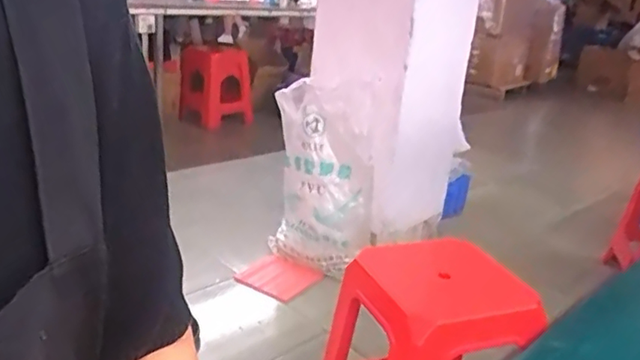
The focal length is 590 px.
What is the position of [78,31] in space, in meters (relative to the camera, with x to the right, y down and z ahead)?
(-0.100, -0.061, 0.243)

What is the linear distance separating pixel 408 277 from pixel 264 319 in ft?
2.73

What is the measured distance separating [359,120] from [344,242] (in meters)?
0.38

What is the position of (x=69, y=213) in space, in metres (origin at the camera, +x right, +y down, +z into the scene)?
(-0.106, 0.014, 0.247)

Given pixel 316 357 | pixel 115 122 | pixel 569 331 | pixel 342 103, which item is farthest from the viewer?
pixel 342 103

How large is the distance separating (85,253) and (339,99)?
1551 millimetres

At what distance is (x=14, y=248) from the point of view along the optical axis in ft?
0.76

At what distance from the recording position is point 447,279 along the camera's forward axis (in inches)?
42.44

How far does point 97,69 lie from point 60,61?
16 mm

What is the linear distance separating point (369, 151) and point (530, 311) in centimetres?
89.7

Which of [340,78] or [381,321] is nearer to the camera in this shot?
[381,321]

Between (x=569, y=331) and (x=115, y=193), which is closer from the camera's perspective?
(x=115, y=193)

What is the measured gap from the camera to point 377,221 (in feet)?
6.57

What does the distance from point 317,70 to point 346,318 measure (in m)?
0.96

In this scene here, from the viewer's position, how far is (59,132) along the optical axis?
0.24m

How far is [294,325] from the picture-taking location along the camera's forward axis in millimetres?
1719

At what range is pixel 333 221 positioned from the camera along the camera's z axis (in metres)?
1.85

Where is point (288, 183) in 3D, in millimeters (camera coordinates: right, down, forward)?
(-107, 12, 2013)

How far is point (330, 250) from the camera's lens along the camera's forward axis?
1.85m

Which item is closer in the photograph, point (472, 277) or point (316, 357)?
point (472, 277)

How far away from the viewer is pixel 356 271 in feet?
3.55

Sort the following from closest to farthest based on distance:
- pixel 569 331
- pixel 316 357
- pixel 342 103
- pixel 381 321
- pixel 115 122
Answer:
pixel 115 122 < pixel 569 331 < pixel 381 321 < pixel 316 357 < pixel 342 103

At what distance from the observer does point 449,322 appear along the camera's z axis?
3.073ft
